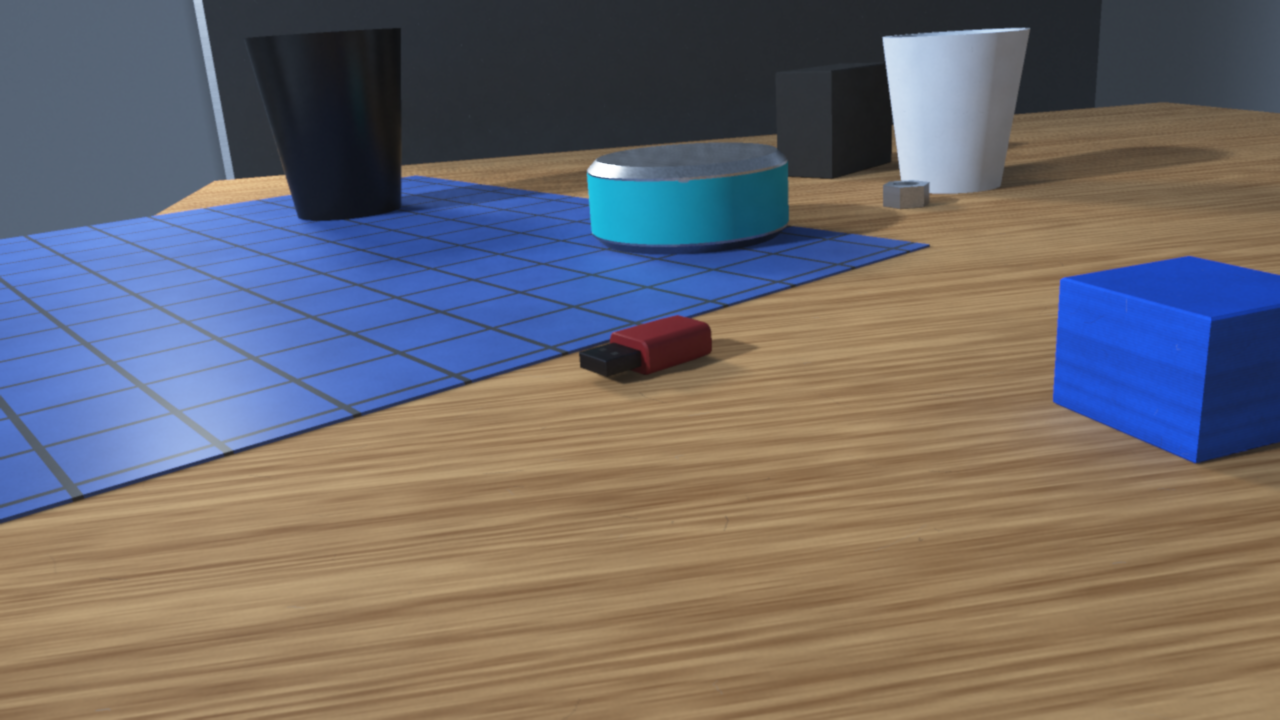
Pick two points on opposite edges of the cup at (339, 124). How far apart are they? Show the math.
Real size ~ 6.6 cm
Edges: (271, 129), (400, 121)
Size in the image = sqrt((400 - 271)**2 + (129 - 121)**2) = 129 px
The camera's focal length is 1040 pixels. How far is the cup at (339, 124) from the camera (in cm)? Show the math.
Depth = focal length * real size / size in the image = 1040 * 6.6 / 129 = 53.2 cm
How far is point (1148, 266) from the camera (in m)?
0.236
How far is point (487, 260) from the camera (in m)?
0.430
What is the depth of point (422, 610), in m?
0.172
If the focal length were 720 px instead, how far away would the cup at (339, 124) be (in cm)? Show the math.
Depth = focal length * real size / size in the image = 720 * 6.6 / 129 = 36.8 cm
